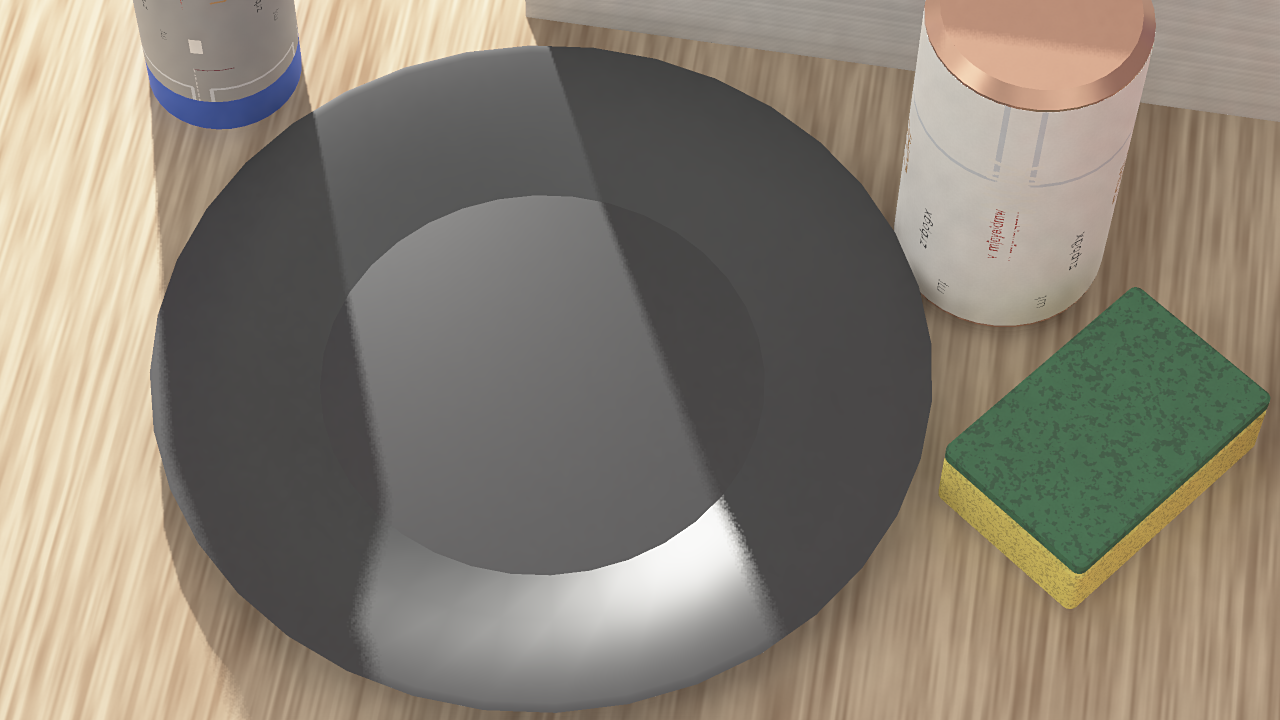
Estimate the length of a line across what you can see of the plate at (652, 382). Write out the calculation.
Real span ~ 23.6 cm
Edge pixels: (151, 365), (931, 392)
Span in the image = sqrt((931 - 151)**2 + (392 - 365)**2) = 780 px
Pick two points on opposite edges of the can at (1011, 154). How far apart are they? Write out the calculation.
Real span ~ 6.4 cm
Edge pixels: (906, 140), (1122, 170)
Span in the image = sqrt((1122 - 906)**2 + (170 - 140)**2) = 218 px
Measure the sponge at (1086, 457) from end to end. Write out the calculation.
Real span ~ 8.9 cm
Edge pixels: (992, 543), (1210, 346)
Span in the image = sqrt((1210 - 992)**2 + (543 - 346)**2) = 294 px
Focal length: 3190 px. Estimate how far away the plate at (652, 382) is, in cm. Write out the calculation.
Depth = focal length * real span / span in the image = 3190 * 23.6 / 780 = 96.5 cm
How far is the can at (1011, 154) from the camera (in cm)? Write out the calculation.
Depth = focal length * real span / span in the image = 3190 * 6.4 / 218 = 93.7 cm
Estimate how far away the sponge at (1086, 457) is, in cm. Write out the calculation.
Depth = focal length * real span / span in the image = 3190 * 8.9 / 294 = 96.6 cm
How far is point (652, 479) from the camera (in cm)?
96.0
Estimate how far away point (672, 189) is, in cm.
101.1
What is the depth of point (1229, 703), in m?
0.93
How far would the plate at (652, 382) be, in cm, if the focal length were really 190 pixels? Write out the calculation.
Depth = focal length * real span / span in the image = 190 * 23.6 / 780 = 5.7 cm
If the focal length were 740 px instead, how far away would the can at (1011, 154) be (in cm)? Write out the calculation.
Depth = focal length * real span / span in the image = 740 * 6.4 / 218 = 21.7 cm
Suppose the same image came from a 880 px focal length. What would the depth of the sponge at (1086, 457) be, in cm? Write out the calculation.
Depth = focal length * real span / span in the image = 880 * 8.9 / 294 = 26.6 cm
